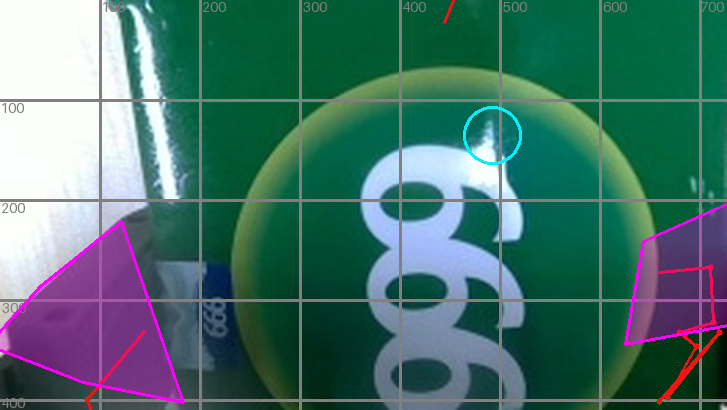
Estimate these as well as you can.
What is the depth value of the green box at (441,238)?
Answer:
approx. 73 mm
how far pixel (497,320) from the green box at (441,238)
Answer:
approx. 13 mm
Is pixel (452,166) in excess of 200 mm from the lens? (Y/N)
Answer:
N
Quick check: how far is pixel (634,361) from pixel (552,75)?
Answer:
approx. 38 mm
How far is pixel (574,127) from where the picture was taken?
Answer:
approx. 70 mm
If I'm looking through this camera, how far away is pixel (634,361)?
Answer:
approx. 76 mm
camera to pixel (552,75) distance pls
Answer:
approx. 69 mm
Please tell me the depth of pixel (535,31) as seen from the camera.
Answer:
approx. 68 mm
